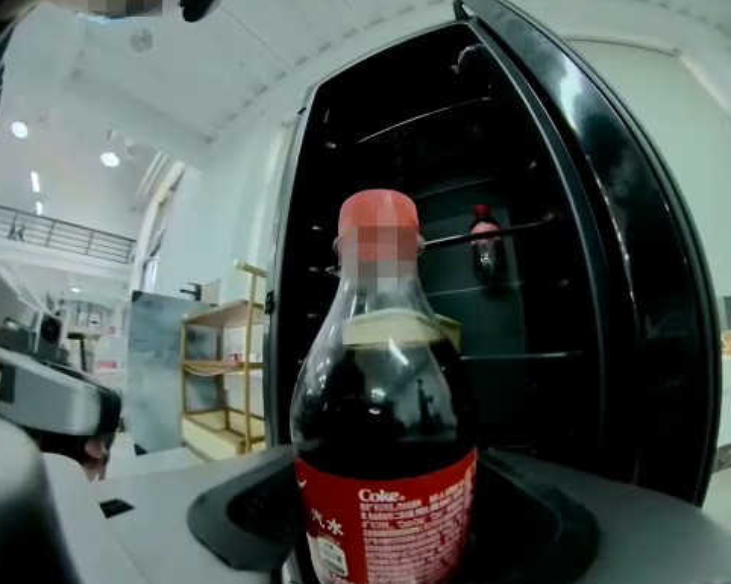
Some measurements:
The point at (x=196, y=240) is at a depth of 6.1 ft.
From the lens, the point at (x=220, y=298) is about 4.6 ft away.
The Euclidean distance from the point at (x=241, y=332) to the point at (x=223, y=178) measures 5.1 ft.
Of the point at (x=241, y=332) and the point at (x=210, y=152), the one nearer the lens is the point at (x=241, y=332).
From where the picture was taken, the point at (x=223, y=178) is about 6.2 ft away.
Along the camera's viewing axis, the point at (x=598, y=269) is 0.4 ft out.
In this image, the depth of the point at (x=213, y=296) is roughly 4.7 ft.
